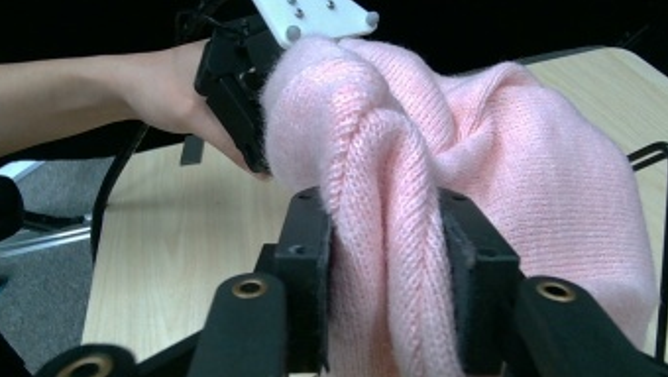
Quick check: how far is the point at (482, 307) from the point at (197, 326)? (Unit: cm) A rough figure will do. Write numbers in words.
twenty-nine centimetres
farther from camera: the point at (199, 181) or the point at (419, 260)?
the point at (199, 181)
Farther one, the point at (197, 326) or the point at (482, 307)?
the point at (197, 326)
Is the point at (480, 332) nearer the camera than the point at (105, 303) is?
yep
Estimate depth: the point at (574, 93). (Unit: cm) A rough figure will do. Write numbers in words.
forty-six centimetres
In three-dimensional space, how far apart are the point at (419, 260) and the point at (199, 181)? (Unit: cm) A rough figure will do. Write numbers in words.
thirty-seven centimetres
